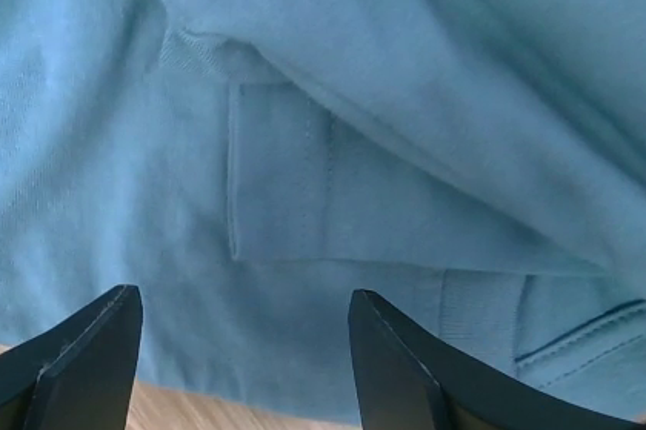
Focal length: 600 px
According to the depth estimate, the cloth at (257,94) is 15.7 cm from the camera.
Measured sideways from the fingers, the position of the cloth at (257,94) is 0.4 cm to the right.
